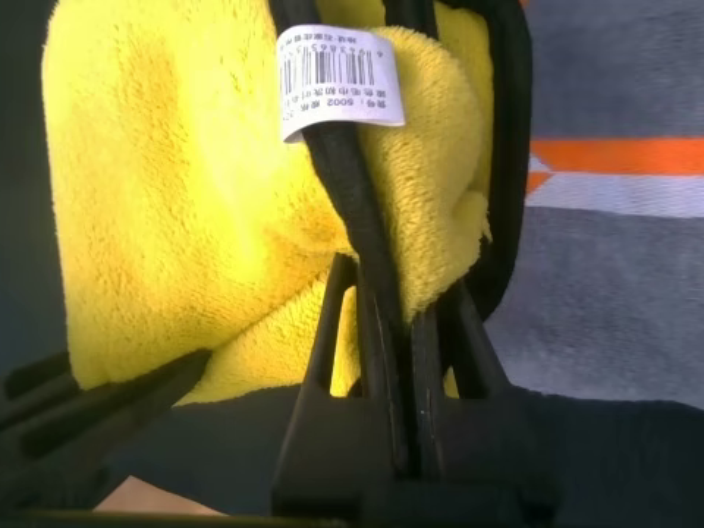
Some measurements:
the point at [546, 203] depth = 23.1 cm
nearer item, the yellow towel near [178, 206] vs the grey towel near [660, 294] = The yellow towel
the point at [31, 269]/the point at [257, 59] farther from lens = The point at [31, 269]
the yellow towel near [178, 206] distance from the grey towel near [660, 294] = 21.9 cm
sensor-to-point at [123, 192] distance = 12.6 cm
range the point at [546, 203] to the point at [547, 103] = 4.6 cm
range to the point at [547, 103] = 21.5 cm
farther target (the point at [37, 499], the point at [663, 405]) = The point at [663, 405]
